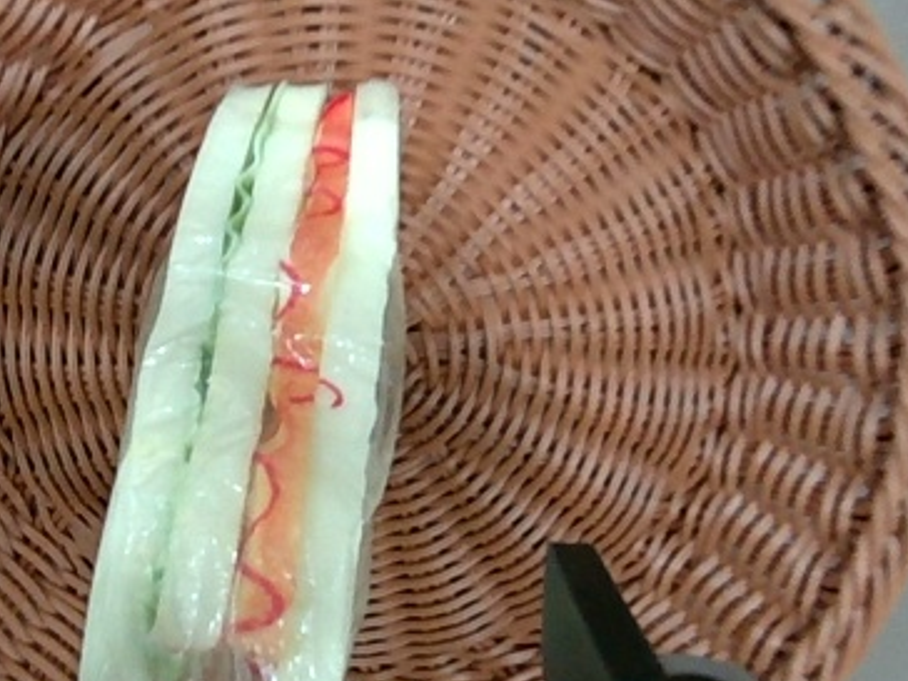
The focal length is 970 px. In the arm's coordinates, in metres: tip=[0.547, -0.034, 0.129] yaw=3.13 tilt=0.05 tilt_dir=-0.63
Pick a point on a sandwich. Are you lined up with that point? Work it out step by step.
Sandwich: pixel (245, 649)
Spot straight below the gripper: (277, 515)
Gap right in the picture ~ -0.005 m
Gap up in the picture ~ -0.019 m
Picture right, in the arm's axes = (cos(yaw), sin(yaw)) = (cos(3.13), sin(3.13)) = (-1.000, 0.012)
Picture up, in the arm's axes = (-sin(yaw), cos(yaw)) = (-0.012, -1.000)
Move = gap right * picture right + gap up * picture up = -0.005 * (-1.000, 0.012) + (-0.019) * (-0.012, -1.000) = (0.005, 0.019) m
Target = tip + move = (0.547, -0.034) + (0.005, 0.019) = (0.552, -0.015) m
Length of the move = sqrt(0.005**2 + 0.019**2) = 0.01965 m
Lined up (within 0.02 m)? 0.01965 < 0.02, so yes
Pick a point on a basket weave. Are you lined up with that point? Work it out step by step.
Basket weave: pixel (659, 135)
Spot straight below the gripper: (277, 515)
Gap right in the picture ~ 0.097 m
Gap up in the picture ~ 0.068 m
Picture right, in the arm's axes = (cos(yaw), sin(yaw)) = (cos(3.13), sin(3.13)) = (-1.000, 0.012)
Picture up, in the arm's axes = (-sin(yaw), cos(yaw)) = (-0.012, -1.000)
Move = gap right * picture right + gap up * picture up = 0.097 * (-1.000, 0.012) + 0.068 * (-0.012, -1.000) = (-0.098, -0.067) m
Target = tip + move = (0.547, -0.034) + (-0.098, -0.067) = (0.449, -0.101) m
Length of the move = sqrt((-0.098)**2 + (-0.067)**2) = 0.119 m
Lined up (within 0.02 m)? 0.119 >= 0.02, so no
